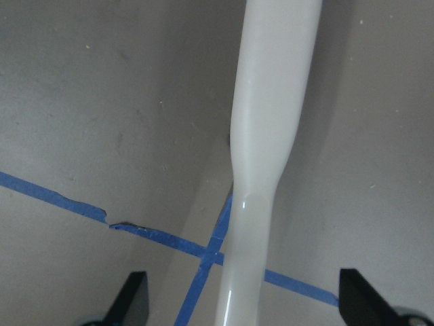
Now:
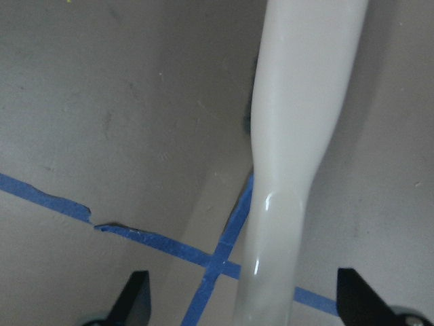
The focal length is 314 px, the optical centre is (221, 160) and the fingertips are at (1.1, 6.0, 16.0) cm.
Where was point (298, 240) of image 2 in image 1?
[268, 235]
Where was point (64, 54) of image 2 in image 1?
[84, 88]
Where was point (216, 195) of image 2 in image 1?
[208, 198]
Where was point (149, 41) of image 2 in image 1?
[151, 76]
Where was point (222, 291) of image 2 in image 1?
[214, 278]
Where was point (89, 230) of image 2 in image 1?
[105, 229]
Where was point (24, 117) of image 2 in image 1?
[53, 138]
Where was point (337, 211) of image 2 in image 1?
[307, 209]
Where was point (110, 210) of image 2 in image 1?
[122, 212]
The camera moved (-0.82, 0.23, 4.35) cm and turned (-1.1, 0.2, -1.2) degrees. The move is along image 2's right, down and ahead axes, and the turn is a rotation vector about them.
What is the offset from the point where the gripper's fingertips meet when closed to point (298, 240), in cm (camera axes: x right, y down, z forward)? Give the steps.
Same point in image 1: (268, 235)
Lens distortion: small
Corrected for the turn = (268, 235) rotated by (1.1, -0.2, 1.2) degrees = (265, 230)
Disparity in x = 265 - 298 = -33 px
Pixels from centre = 265 - 221 = 44 px
Depth = (focal length * move right - pixels from centre * move ahead) / disparity = (314 * (-0.82) - 44 * 4.35) / (-33) = (-257.48 - 191.4) / (-33) = -448.88 / (-33) = 13.6 cm
Right of the camera = (x - centre x) * depth / focal length = (298 - 221) * 13.6 / 314 = 3.3 cm
Down from the camera = (y - centre y) * depth / focal length = (240 - 160) * 13.6 / 314 = 3.5 cm
From the fingertips = (right, down, depth) - fingertips = (3.3, 3.5, 13.6) - (1.1, 6.0, 16.0) = (2.2, -2.5, -2.4) cm
If I closed now, would that point be between the fingertips? no
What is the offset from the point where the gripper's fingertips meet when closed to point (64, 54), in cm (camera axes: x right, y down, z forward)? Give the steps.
Same point in image 1: (84, 88)
Lens distortion: small
Corrected for the turn = (84, 88) rotated by (1.1, -0.2, 1.2) degrees = (84, 79)
Disparity in y = 79 - 54 = 25 px
Pixels from centre = 79 - 160 = -81 px
Depth = (focal length * move down - pixels from centre * move ahead) / disparity = (314 * 0.23 - (-81) * 4.35) / 25 = (72.22 - (-352.35)) / 25 = 424.57 / 25 = 17.0 cm
Right of the camera = (x - centre x) * depth / focal length = (64 - 221) * 17.0 / 314 = -8.5 cm
Down from the camera = (y - centre y) * depth / focal length = (54 - 160) * 17.0 / 314 = -5.7 cm
From the fingertips = (right, down, depth) - fingertips = (-8.5, -5.7, 17.0) - (1.1, 6.0, 16.0) = (-9.6, -11.7, 1.0) cm
If I closed now, would that point be between the fingertips? no
